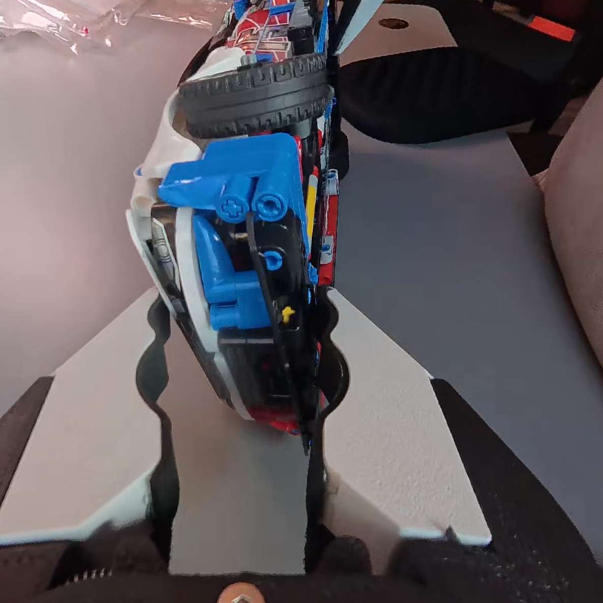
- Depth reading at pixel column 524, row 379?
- 21.8 centimeters
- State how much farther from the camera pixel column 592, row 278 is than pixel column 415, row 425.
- 16.3 centimeters
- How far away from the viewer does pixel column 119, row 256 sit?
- 23.9 centimeters
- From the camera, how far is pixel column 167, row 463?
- 6.9 centimeters
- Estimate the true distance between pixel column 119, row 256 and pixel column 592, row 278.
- 26.5 centimeters
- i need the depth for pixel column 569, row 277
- 26.1 centimeters
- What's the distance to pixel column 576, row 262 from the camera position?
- 26.1 centimeters
